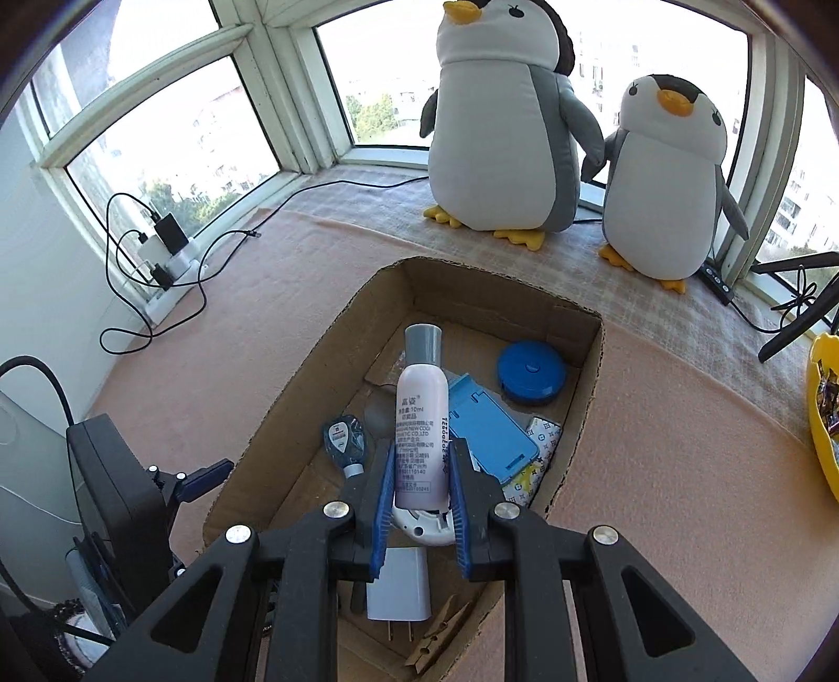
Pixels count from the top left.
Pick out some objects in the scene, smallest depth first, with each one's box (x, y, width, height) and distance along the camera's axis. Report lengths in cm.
1. white power adapter: [367, 547, 64, 93], 14.8 cm
2. patterned small box: [503, 417, 59, 89], 18.0 cm
3. blue plastic case: [449, 374, 90, 111], 19.3 cm
4. cardboard box: [204, 257, 399, 425], 21.1 cm
5. blue round container: [497, 341, 69, 64], 21.7 cm
6. white power strip: [143, 260, 56, 67], 38.1 cm

